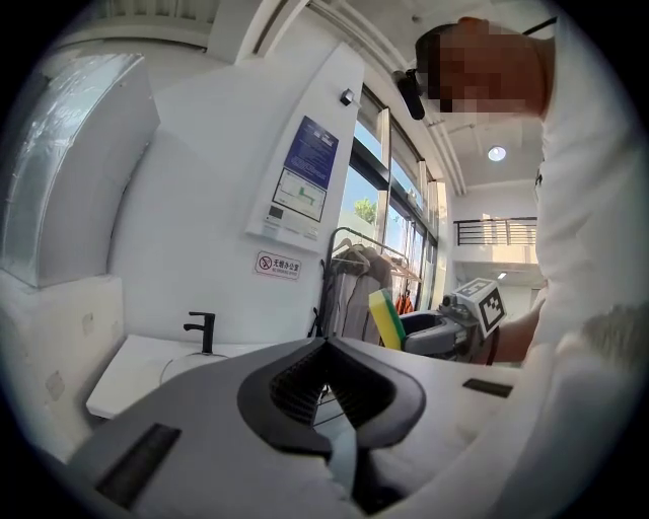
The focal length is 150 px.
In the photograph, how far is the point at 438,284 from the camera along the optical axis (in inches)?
112.60

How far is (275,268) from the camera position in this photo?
788 millimetres

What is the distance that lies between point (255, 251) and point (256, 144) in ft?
1.956

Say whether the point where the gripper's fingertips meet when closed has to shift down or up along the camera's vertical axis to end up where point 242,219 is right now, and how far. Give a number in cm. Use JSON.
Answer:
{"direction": "up", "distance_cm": 25.4}

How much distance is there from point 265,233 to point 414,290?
2.739m

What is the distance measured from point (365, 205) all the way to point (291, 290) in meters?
1.342

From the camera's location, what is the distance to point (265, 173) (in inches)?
27.43

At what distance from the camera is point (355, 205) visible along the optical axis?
1.573m

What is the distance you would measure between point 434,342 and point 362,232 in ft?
5.111

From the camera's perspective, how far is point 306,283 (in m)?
0.893

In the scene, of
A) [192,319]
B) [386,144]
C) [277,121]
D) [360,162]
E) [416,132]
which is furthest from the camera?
[416,132]

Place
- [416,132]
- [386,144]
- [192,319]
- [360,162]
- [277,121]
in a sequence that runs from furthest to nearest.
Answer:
[416,132] → [386,144] → [360,162] → [277,121] → [192,319]

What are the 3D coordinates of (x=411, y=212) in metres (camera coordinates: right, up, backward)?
(1.375, 0.760, -2.161)

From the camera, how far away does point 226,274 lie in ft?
2.126

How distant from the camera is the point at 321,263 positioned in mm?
919

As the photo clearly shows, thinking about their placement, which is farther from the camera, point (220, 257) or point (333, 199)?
point (333, 199)

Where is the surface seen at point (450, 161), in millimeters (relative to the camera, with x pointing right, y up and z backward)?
(2961, 2314, -2584)

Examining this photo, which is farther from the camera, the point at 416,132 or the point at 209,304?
the point at 416,132

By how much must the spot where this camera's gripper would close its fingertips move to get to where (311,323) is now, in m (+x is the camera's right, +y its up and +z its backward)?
(-0.083, -0.343, -0.803)

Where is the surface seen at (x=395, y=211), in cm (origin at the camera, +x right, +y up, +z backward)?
(104.5, 71.5, -204.1)

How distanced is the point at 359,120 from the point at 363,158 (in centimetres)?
92.6

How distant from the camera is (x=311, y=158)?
832 millimetres

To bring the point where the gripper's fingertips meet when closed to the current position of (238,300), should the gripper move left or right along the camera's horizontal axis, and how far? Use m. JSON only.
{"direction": "left", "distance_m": 0.422}

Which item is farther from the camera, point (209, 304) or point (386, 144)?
point (386, 144)

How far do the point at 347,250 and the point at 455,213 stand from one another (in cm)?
429.7

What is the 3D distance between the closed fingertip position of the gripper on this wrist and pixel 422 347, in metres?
0.152

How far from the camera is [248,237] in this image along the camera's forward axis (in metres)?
0.706
